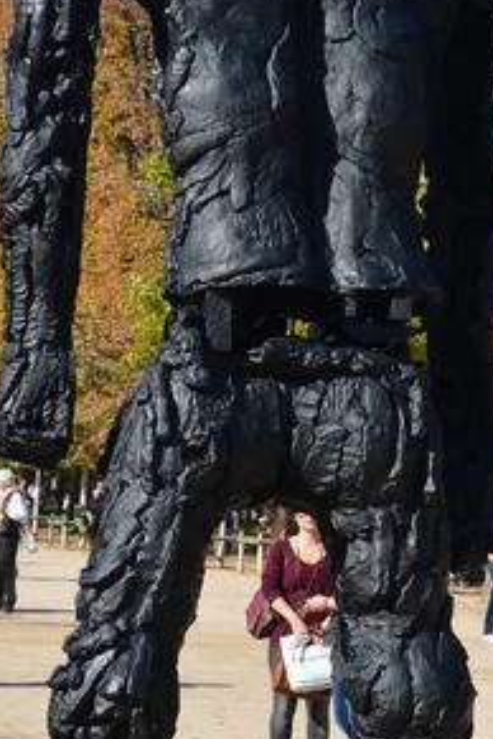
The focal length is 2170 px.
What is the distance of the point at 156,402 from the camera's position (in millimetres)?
5585

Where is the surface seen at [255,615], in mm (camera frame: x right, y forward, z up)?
(48, 11577, -1309)

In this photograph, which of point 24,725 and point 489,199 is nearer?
point 489,199

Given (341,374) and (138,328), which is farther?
(138,328)

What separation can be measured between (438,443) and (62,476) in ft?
179

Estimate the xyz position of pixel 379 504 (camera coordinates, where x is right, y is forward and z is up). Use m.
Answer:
(0.35, 5.65, -0.35)

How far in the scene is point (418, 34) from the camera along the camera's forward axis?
588 centimetres

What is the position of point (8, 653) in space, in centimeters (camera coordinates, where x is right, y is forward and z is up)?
(-217, 1996, -260)

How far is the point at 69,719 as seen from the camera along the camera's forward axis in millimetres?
5496

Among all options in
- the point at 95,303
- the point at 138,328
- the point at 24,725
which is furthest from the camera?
the point at 95,303

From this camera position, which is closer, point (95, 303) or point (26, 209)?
point (26, 209)

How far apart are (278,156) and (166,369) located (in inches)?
24.8

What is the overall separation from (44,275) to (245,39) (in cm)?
82

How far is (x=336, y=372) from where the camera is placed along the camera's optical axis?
5.68 metres

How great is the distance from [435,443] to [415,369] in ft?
0.67

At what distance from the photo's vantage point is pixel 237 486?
222 inches

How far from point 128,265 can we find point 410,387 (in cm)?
3256

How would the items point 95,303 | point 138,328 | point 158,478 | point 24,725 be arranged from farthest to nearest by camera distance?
point 95,303 > point 138,328 > point 24,725 > point 158,478

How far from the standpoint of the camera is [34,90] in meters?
5.71

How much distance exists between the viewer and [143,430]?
5.58m

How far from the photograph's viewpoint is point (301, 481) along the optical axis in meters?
5.70

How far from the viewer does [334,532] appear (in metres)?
5.73

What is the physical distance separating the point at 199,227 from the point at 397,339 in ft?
2.03
